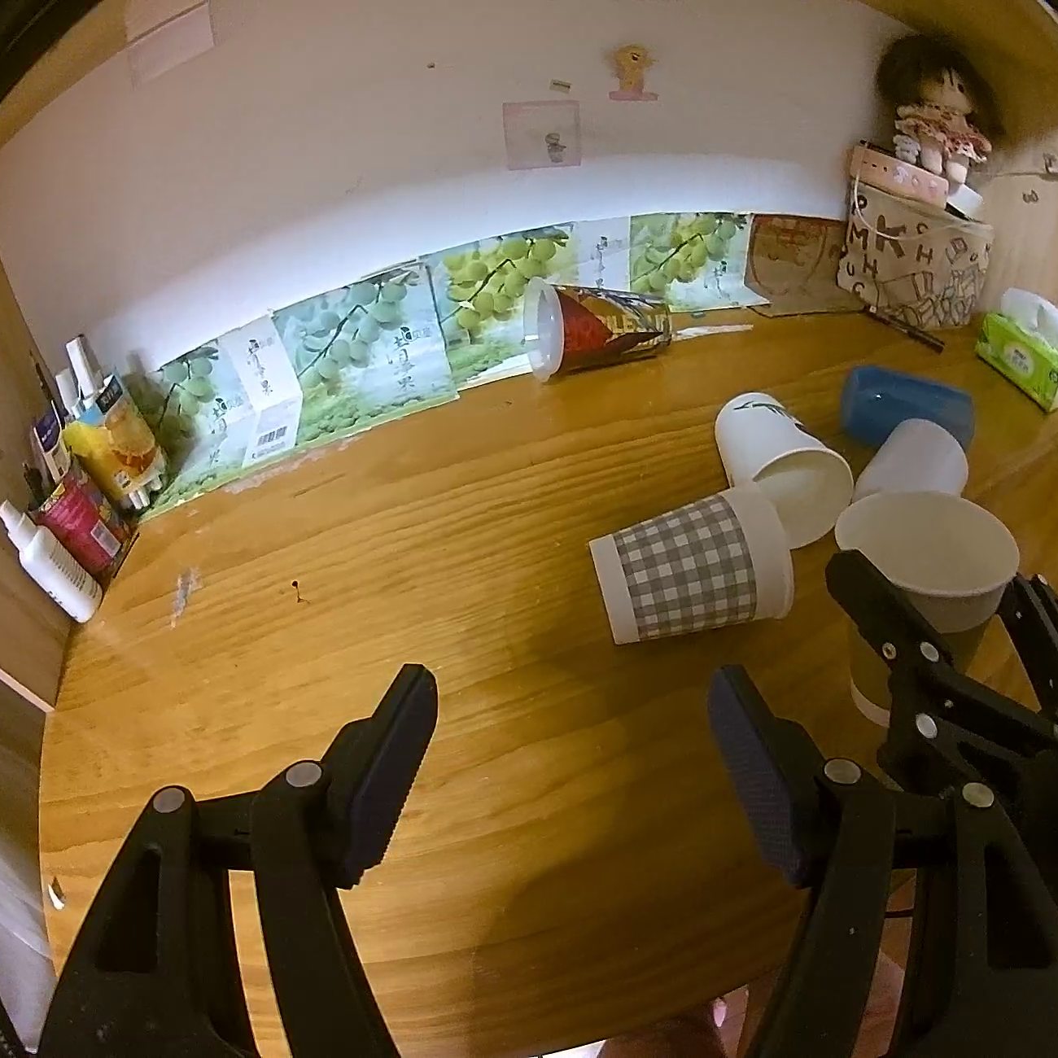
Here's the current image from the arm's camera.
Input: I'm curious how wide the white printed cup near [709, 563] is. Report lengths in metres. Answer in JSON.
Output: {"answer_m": 0.055}
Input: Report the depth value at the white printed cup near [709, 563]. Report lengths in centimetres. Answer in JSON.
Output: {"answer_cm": 20.7}
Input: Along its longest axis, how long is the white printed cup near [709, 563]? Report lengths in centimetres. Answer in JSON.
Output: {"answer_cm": 8.4}
